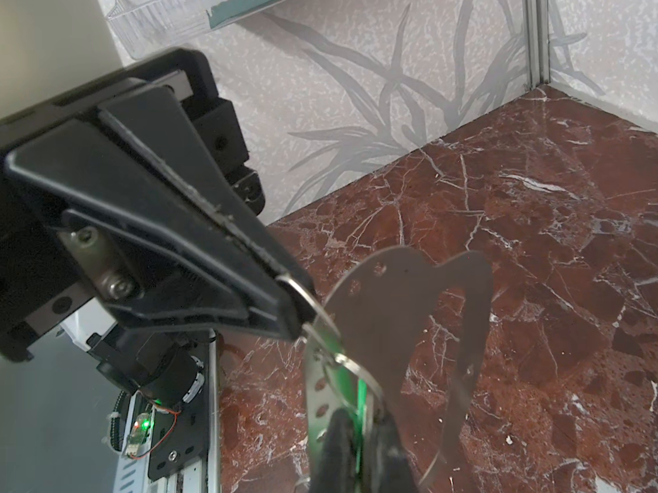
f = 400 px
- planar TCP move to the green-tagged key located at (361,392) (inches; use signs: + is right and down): (0.1, -0.5)
